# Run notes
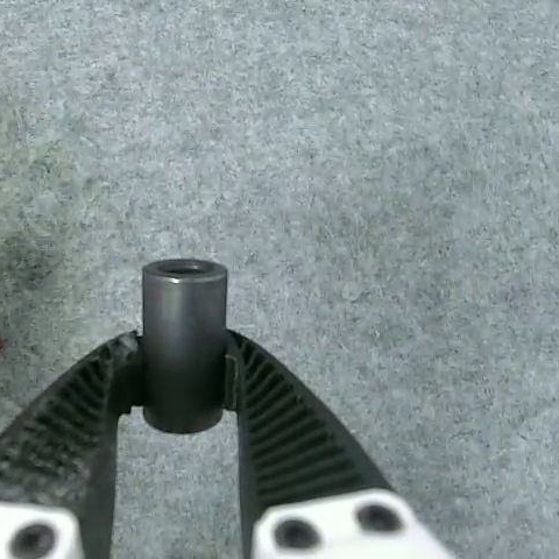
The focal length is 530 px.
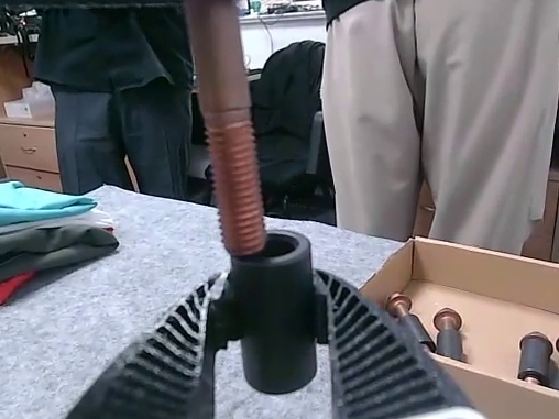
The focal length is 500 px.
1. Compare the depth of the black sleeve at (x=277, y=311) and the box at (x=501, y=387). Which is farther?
The box
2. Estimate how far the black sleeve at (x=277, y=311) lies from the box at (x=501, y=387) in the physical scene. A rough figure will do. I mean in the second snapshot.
Around 0.20 metres
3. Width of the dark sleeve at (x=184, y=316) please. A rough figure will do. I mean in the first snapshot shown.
Around 0.02 metres
